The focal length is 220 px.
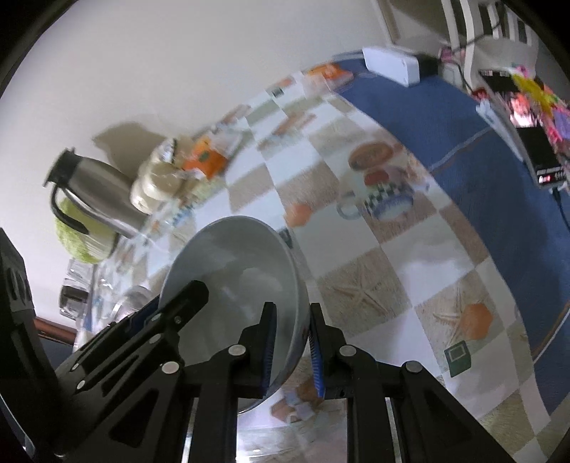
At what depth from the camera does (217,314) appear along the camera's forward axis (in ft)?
0.502

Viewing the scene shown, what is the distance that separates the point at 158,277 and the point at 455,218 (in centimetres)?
39.6

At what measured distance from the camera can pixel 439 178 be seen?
6.68 inches

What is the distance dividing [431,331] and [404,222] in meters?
0.097

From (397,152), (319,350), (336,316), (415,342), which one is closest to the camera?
(319,350)

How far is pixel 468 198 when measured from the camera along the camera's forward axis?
5.89 inches

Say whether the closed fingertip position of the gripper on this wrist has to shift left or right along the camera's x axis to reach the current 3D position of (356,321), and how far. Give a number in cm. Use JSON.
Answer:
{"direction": "right", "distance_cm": 5.3}

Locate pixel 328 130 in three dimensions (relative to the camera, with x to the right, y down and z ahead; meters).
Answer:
(0.052, -0.159, 0.255)

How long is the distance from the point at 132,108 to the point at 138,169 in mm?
167

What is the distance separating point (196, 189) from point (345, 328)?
0.319m

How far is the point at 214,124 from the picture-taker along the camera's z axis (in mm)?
420

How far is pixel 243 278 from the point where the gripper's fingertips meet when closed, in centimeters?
4.4

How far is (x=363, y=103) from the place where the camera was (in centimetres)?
24.9

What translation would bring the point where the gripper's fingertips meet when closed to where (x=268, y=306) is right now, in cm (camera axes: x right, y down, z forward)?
(-1.2, -0.8, -1.8)

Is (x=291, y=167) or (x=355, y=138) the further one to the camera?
(x=291, y=167)

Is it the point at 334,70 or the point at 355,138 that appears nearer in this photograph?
the point at 355,138

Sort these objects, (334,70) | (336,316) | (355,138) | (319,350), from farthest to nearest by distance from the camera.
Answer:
(334,70) > (355,138) > (336,316) > (319,350)

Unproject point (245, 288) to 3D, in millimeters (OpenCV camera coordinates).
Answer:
(-31, 27, 153)

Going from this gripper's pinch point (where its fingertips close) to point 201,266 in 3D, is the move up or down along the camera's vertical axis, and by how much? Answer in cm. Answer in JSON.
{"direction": "up", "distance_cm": 2.5}

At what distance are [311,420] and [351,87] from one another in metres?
0.442

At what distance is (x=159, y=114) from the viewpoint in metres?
0.350

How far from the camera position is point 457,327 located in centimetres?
12.3

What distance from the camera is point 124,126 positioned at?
0.330 meters

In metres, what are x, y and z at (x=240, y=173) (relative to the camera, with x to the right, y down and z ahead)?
(-0.071, -0.114, 0.301)

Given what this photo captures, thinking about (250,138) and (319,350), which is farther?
(250,138)

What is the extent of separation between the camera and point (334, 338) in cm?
8.5

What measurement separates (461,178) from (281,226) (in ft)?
0.653
